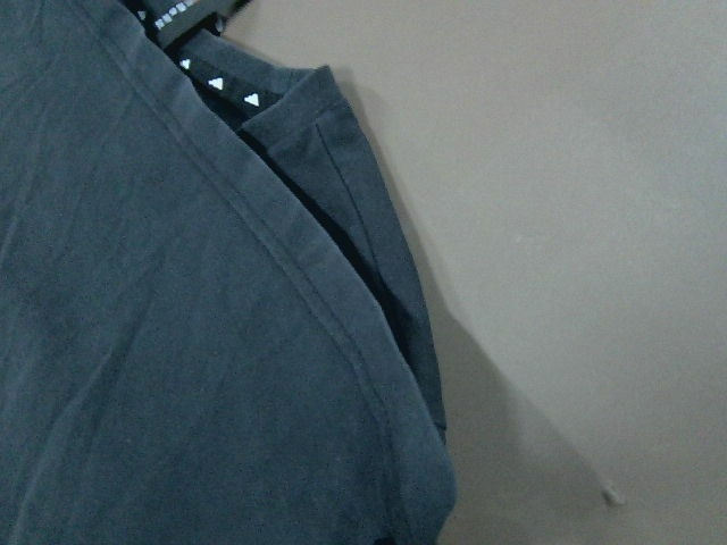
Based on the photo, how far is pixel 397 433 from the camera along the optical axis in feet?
0.529

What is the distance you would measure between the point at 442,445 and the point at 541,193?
0.091 m

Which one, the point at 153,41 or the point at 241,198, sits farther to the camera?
the point at 153,41

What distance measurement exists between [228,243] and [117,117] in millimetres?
91

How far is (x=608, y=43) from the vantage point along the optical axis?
18.8 cm

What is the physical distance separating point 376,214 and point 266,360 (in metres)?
0.066

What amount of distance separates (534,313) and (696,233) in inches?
2.16

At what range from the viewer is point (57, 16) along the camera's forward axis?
0.269 metres

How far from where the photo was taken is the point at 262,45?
23.9 centimetres

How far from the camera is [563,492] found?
156mm

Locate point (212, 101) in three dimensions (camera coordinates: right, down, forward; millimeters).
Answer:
(-66, -74, 229)

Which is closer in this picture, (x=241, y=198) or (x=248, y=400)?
(x=248, y=400)

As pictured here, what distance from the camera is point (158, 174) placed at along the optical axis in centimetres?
22.3

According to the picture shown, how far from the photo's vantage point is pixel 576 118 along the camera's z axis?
184mm

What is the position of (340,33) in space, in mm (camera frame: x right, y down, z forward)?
(-11, -103, 226)

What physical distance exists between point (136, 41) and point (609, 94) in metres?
0.205

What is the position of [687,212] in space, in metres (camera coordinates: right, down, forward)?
(0.102, -0.018, 0.165)

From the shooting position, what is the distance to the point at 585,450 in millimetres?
157

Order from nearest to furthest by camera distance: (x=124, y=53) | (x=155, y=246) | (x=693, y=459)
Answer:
(x=693, y=459) < (x=155, y=246) < (x=124, y=53)

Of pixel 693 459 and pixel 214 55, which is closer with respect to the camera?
pixel 693 459

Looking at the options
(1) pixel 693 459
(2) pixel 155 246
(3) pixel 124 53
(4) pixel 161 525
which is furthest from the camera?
(3) pixel 124 53

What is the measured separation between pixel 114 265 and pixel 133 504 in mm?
94

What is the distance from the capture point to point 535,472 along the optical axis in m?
0.159
